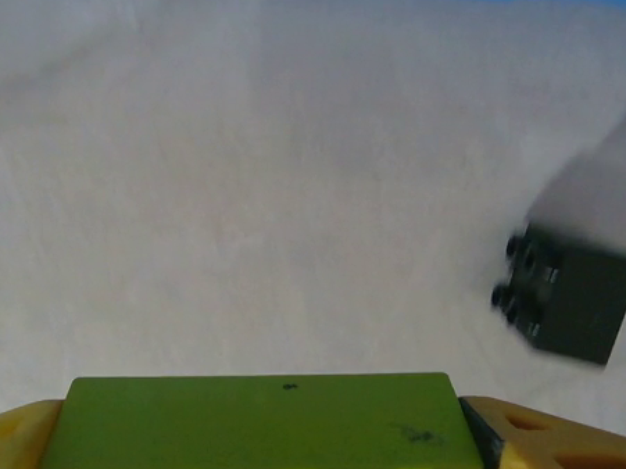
Q1. Between the lime green lego seen at x=249, y=439 and the black lego seen at x=567, y=293, which is further from where the shot was taken?
A1. black lego

Q2. Please identify which of the spot at x=142, y=301 and the spot at x=131, y=441 is nearest the camera.
A2. spot at x=131, y=441

Q3. Which has the larger depth value, the spot at x=336, y=459 or the spot at x=508, y=350?
A3. spot at x=508, y=350

Q4. How far into the scene is the spot at x=462, y=75, counting from the camera in m? Leave out the unit.
A4. 0.171

Q5. Can you tell how far the spot at x=429, y=318 is from the camera in m? Leave out the unit.
A5. 0.186

Q6. Could you estimate how far the spot at x=585, y=31 is from the camera in m? Leave out the unit.
A6. 0.168

Q7. Calculate the distance from the lime green lego seen at x=249, y=439 to the black lego seen at x=567, y=293. (in m) Leave out the unit.
A7. 0.104

